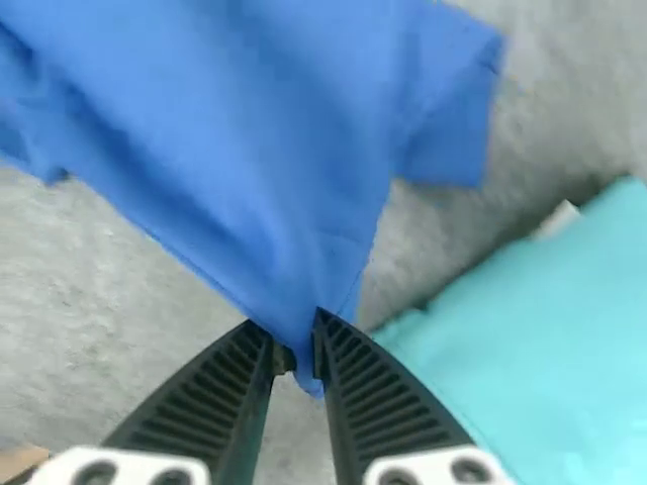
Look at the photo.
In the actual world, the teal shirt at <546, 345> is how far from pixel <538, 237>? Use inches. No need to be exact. 2
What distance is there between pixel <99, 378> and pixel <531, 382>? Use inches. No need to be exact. 9
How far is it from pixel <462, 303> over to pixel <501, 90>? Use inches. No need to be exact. 5
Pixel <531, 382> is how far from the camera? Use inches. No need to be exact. 9
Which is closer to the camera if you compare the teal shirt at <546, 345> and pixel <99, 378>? teal shirt at <546, 345>
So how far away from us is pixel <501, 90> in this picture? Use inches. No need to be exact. 10
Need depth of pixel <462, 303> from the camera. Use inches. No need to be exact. 9
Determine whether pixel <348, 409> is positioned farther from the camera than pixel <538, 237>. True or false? false
